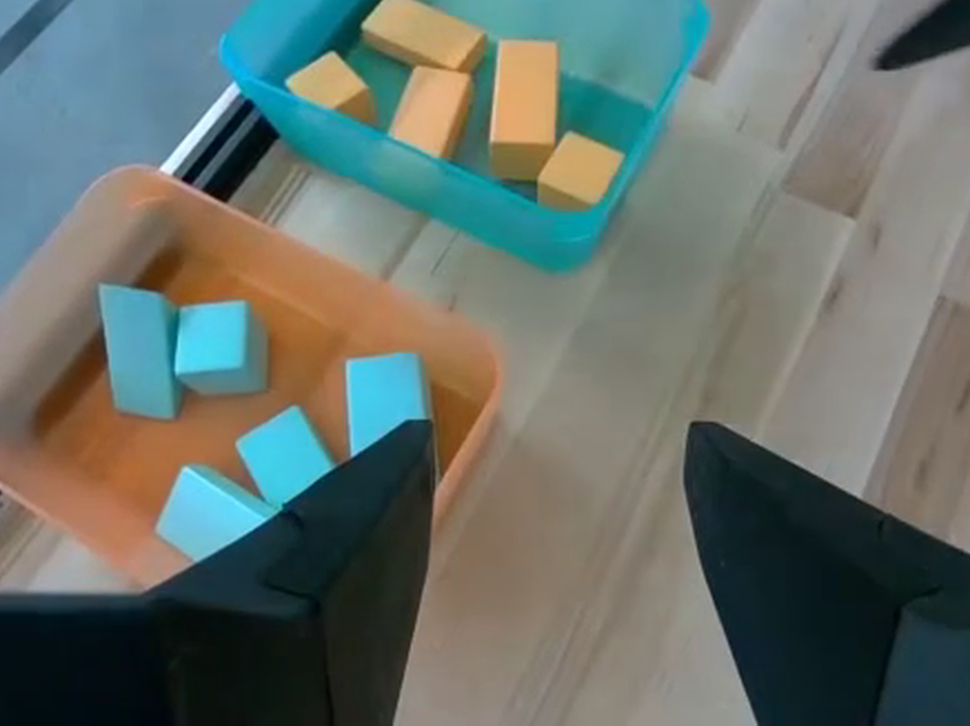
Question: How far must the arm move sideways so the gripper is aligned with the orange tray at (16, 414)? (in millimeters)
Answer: 214 millimeters to the left

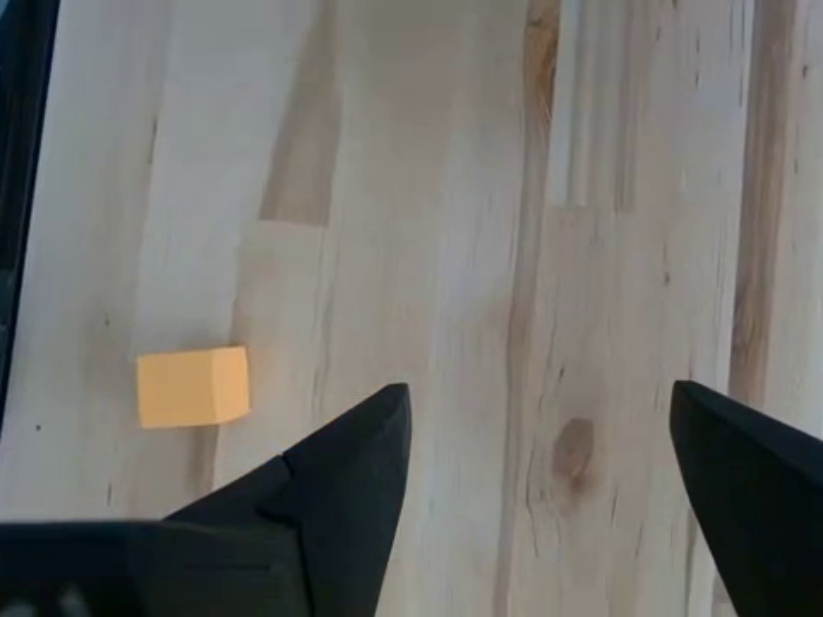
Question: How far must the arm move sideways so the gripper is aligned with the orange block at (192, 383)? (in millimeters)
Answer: 127 millimeters to the left

